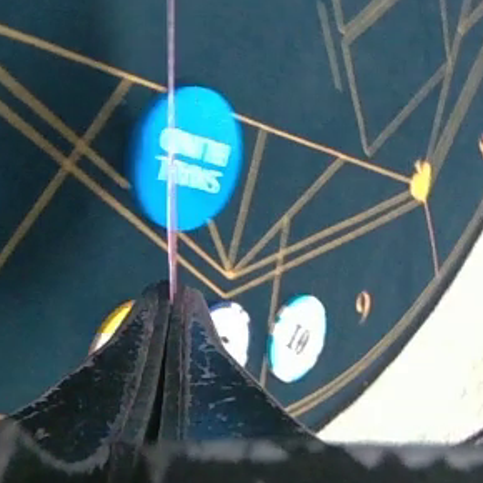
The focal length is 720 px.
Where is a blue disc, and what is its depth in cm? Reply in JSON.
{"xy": [205, 137], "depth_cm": 25.1}
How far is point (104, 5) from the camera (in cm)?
21.6
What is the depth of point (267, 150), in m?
0.29
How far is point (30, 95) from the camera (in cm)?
20.4
